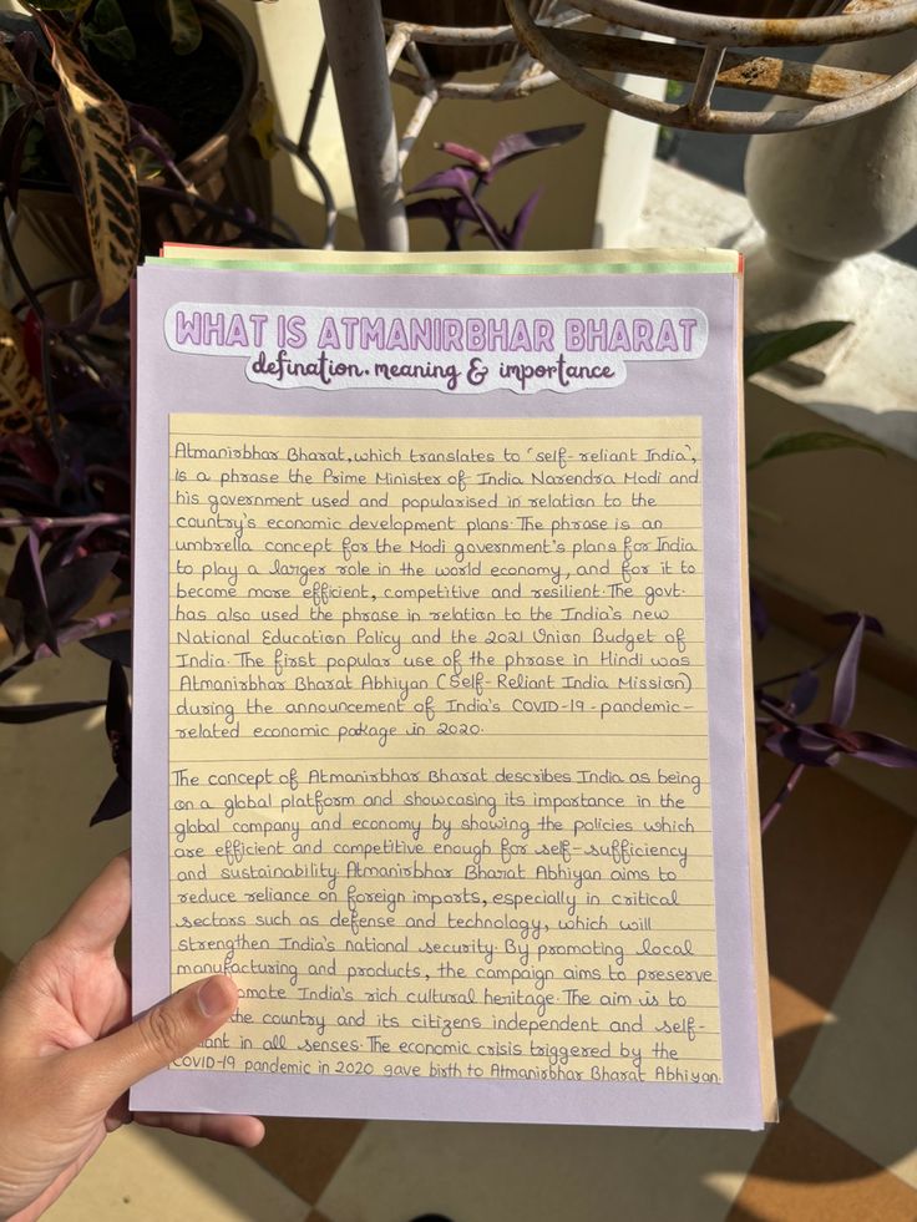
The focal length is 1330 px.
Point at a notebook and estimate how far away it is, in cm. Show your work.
Pixel: (449, 688)
Edges: (405, 258), (492, 1117)
Span in the image = √((492 - 405)² + (1117 - 258)²) = 863 px
Actual span ≈ 29.5 cm
Distance from the camera = focal length × actual span / span in the image = 1330 × 29.5 / 863 = 45.5 cm
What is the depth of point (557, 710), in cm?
45.3
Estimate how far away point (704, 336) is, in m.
0.442
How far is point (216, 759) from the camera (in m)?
0.456
